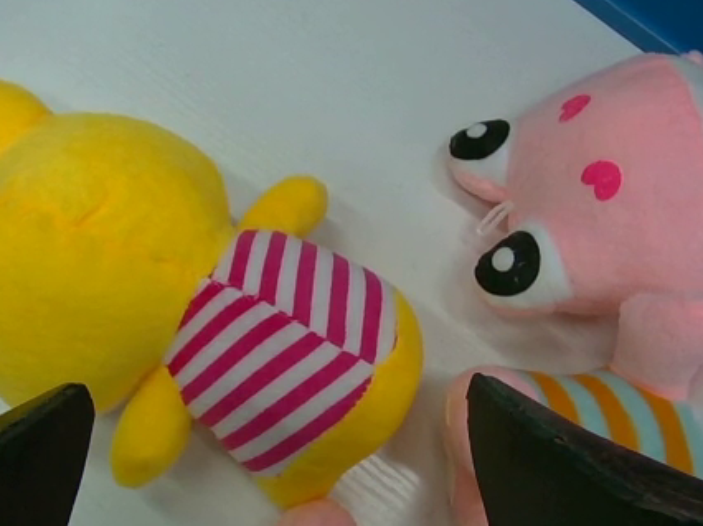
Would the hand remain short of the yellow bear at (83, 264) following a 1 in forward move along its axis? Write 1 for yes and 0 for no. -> 1
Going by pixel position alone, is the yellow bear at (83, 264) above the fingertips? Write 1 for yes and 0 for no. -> 1
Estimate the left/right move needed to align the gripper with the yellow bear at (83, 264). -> left 65 mm
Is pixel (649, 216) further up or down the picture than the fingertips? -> up
